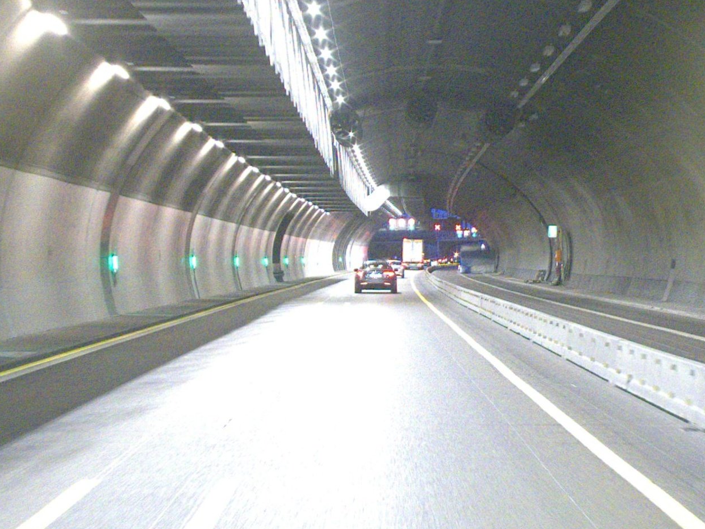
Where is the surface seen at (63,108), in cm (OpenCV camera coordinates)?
(-506, -271, 3429)

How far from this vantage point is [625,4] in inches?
1736

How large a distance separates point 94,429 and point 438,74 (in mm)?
52771

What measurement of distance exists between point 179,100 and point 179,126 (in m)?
4.68

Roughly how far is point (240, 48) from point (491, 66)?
35390 mm

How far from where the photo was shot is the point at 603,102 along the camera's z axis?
6430 cm

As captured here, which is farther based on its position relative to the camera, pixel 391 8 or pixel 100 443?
pixel 391 8

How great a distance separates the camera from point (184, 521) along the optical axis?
1136 cm

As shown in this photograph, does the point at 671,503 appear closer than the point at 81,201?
Yes

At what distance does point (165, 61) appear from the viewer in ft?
118

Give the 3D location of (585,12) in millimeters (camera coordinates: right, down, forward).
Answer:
(5857, -6276, 48758)

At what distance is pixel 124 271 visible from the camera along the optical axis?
47882 millimetres

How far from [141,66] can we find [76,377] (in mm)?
13955

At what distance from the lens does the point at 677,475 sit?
13.8 meters

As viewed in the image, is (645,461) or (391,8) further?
(391,8)

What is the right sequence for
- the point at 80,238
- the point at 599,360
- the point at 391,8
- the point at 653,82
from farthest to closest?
the point at 653,82 → the point at 391,8 → the point at 80,238 → the point at 599,360

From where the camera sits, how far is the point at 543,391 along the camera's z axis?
2230cm

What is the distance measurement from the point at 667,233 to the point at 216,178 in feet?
61.8

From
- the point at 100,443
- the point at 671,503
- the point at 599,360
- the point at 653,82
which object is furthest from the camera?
the point at 653,82

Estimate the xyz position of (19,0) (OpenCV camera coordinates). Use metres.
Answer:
(-4.48, -3.53, 26.35)

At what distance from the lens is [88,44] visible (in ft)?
106

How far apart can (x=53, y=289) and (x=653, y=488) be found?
2586 centimetres

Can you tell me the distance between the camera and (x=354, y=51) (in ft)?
190
